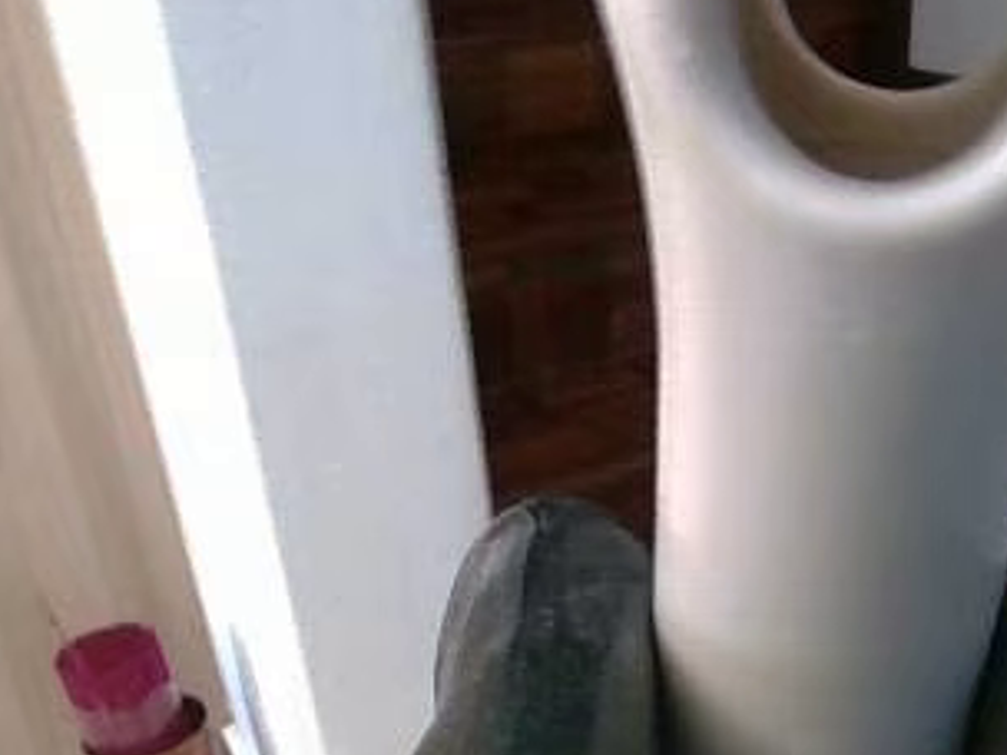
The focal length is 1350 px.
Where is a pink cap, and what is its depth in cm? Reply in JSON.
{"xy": [120, 680], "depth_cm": 100.3}
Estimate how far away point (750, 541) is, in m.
0.07
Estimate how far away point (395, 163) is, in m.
0.75
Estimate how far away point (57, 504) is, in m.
1.11
